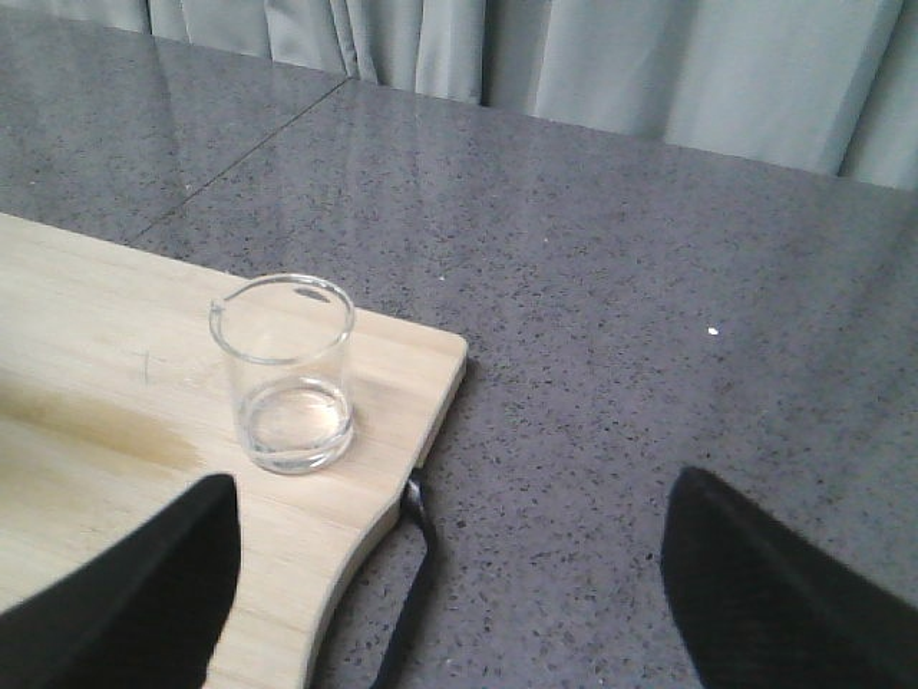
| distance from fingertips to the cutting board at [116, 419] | 8.4 inches. |
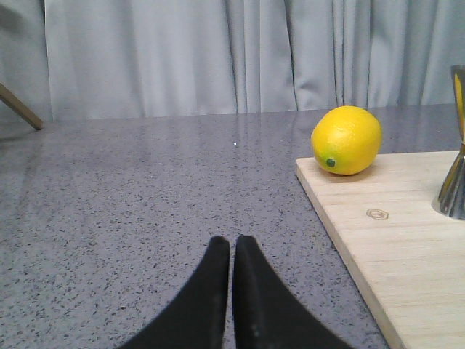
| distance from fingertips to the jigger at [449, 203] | 9.7 inches. |
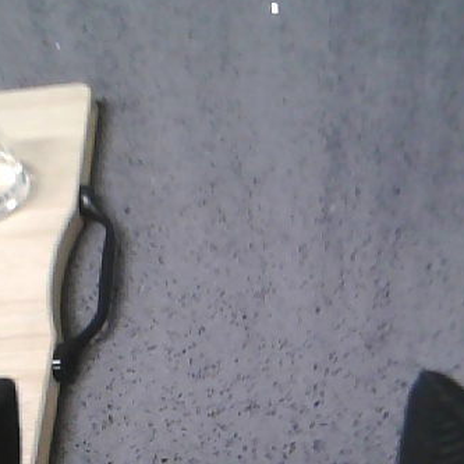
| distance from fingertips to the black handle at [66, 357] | 8.2 inches. |
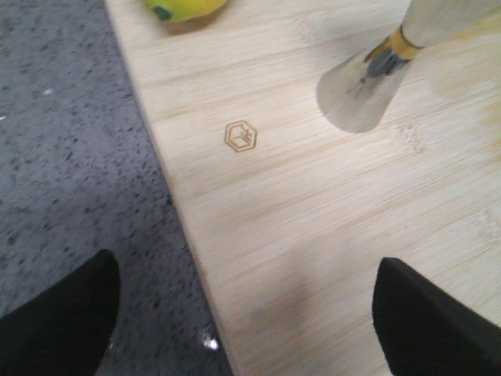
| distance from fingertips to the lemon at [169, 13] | 5.0 inches. |
